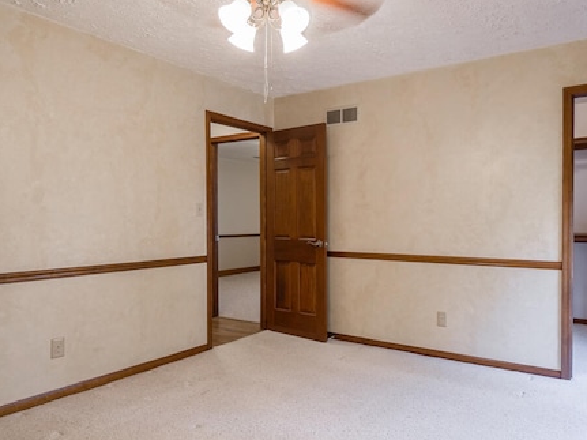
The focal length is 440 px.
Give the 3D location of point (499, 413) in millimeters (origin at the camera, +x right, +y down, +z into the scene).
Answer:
(1258, 1183, 2540)

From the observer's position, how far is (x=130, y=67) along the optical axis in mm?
3479

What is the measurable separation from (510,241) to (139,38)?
317 centimetres

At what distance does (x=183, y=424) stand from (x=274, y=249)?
2230mm

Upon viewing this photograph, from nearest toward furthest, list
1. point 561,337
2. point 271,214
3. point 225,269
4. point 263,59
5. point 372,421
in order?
1. point 372,421
2. point 561,337
3. point 263,59
4. point 271,214
5. point 225,269

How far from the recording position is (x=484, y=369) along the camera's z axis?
3307mm

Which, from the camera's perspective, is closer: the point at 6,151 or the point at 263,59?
the point at 6,151

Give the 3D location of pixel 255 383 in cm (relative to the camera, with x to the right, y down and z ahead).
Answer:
(-26, 118, 319)

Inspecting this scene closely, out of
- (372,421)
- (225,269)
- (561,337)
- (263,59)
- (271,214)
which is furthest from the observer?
(225,269)

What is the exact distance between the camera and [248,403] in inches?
112

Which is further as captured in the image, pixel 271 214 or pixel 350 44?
pixel 271 214

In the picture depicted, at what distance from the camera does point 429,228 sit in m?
3.71

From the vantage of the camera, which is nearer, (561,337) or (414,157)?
(561,337)

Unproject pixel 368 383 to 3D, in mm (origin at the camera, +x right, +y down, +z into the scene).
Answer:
(546, 1180, 3102)

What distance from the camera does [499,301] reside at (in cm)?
333

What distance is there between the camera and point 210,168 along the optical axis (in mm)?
4151

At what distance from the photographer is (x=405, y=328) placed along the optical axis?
385 cm

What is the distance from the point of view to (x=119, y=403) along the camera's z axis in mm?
2935

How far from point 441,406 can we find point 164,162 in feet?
9.14

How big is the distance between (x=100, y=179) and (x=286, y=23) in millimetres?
1873

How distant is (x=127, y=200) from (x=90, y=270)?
0.57m

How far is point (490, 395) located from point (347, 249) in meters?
1.86

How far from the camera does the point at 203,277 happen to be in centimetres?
405
